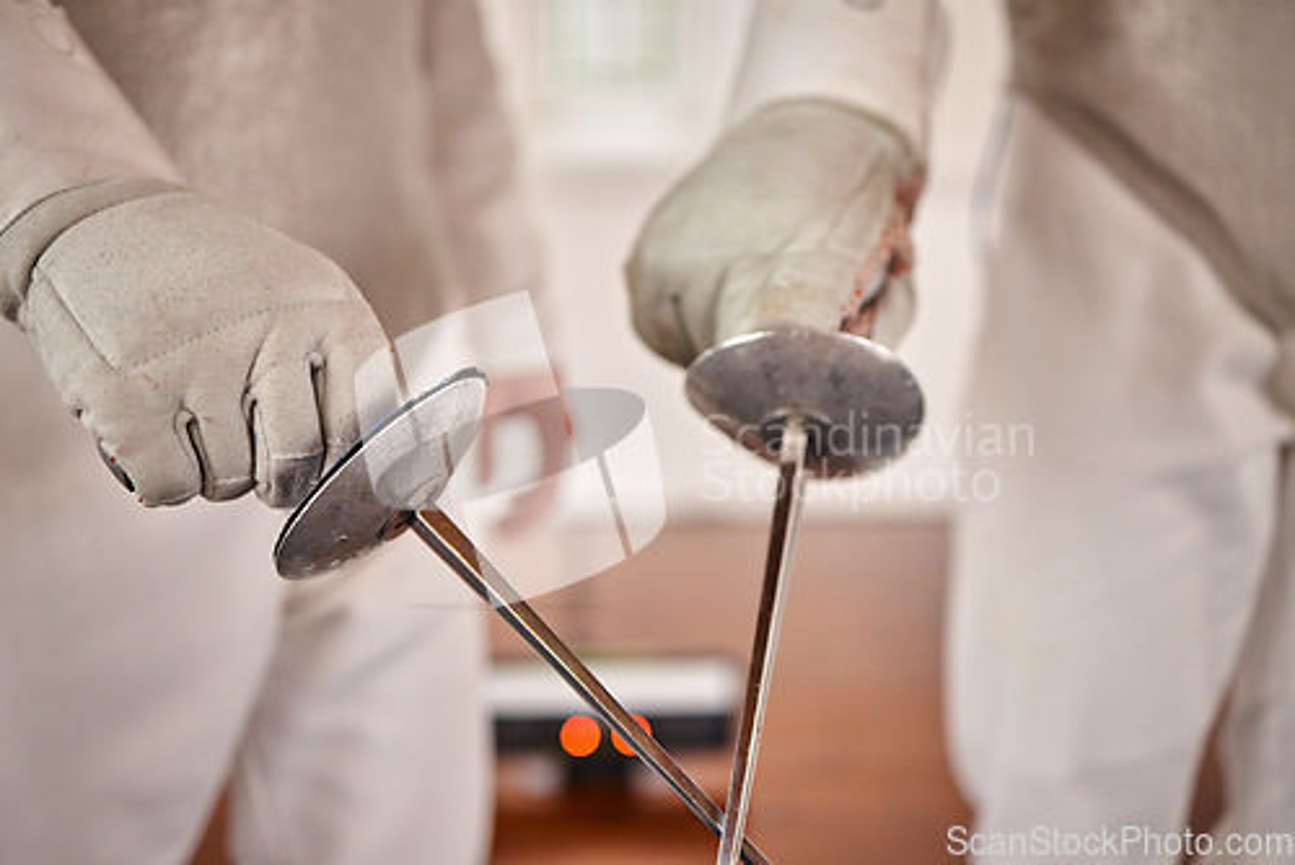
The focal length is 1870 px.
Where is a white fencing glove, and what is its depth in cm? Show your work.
Position in the image: (780, 234)
Opposite edges: (633, 309), (918, 161)
Size in pixels = sqrt((918 - 633)^2 + (309 - 161)^2) = 321 px
True size: about 13.5 cm
Depth = focal length * true size / size in pixels = 1870 * 13.5 / 321 = 78.6 cm
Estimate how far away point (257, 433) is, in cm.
65.9
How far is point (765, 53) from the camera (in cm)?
88.7
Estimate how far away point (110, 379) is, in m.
0.651
